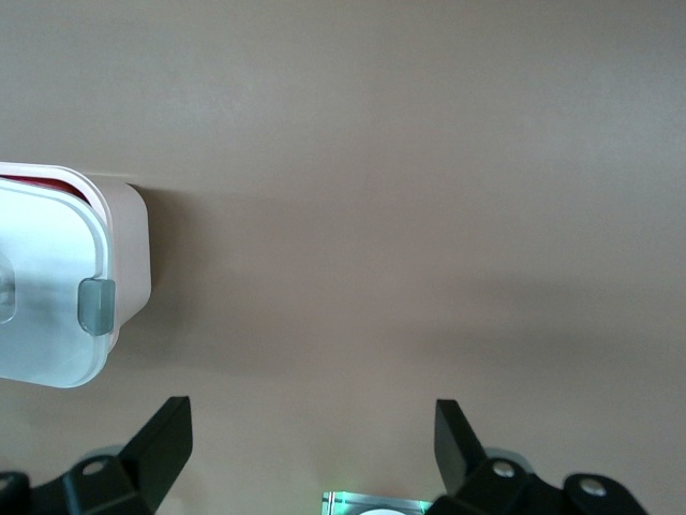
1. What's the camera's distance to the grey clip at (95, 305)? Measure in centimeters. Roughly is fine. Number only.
45
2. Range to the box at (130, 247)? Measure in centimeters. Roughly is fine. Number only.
52
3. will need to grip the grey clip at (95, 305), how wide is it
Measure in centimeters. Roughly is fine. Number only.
4
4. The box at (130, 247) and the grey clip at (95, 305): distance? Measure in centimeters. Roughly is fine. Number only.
10
